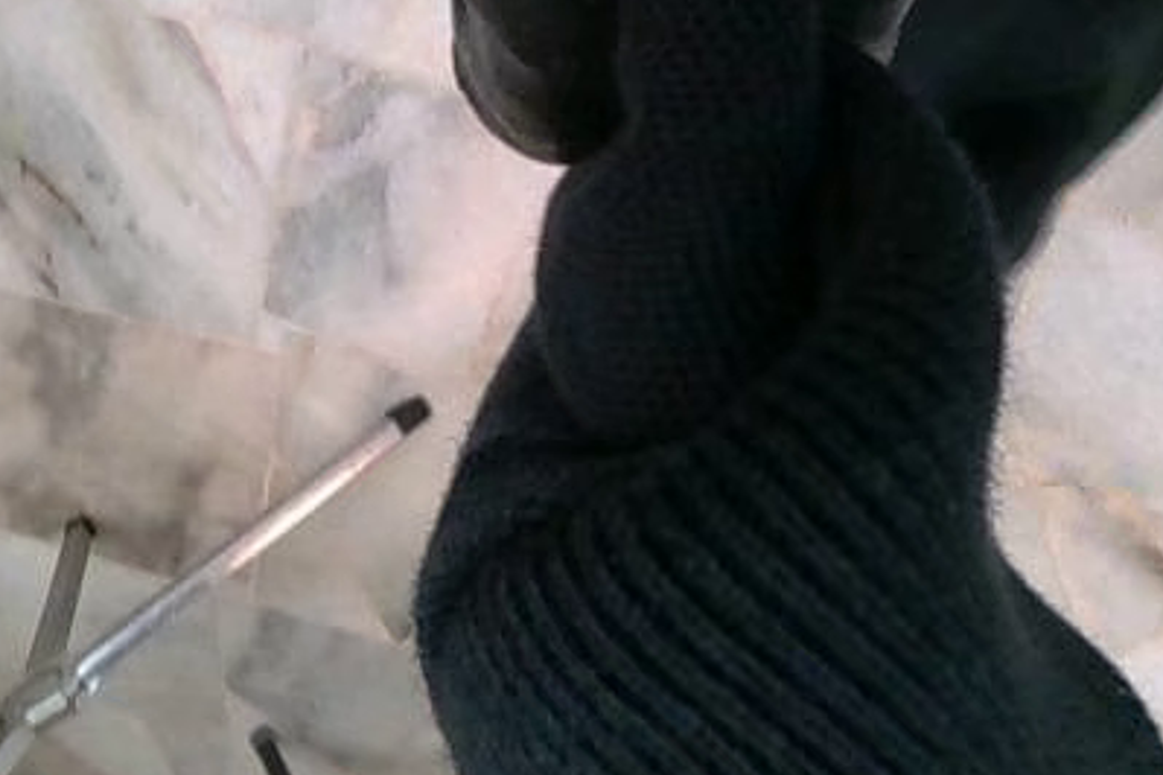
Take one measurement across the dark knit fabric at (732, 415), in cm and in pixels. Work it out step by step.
Actual size ≈ 3.2 cm
Endpoints: (445, 511), (1001, 327)
Size in the image = √((1001 − 445)² + (511 − 327)²) = 586 px
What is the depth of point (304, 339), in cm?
102.0
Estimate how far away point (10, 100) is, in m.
1.014
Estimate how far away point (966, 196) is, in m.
0.059
